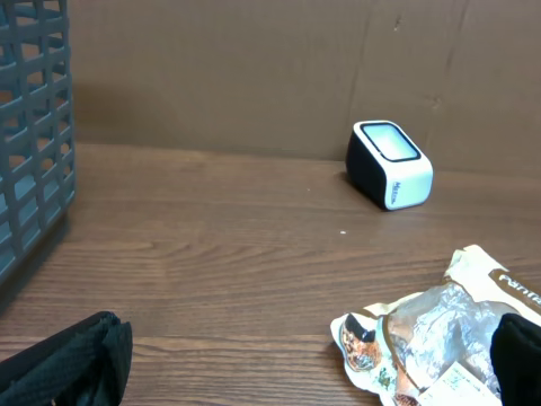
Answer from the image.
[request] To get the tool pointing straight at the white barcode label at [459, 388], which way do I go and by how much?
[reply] Translate 4.3 in to the right and 5.9 in down.
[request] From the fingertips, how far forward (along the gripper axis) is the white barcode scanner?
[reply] Close to 15.5 in.
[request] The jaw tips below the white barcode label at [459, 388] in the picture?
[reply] No.
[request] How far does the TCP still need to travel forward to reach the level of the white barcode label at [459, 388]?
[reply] Roughly 3.8 in ahead of the tips.
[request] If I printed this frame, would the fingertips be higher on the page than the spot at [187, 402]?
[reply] Yes.
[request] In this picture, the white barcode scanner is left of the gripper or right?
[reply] My answer: right.
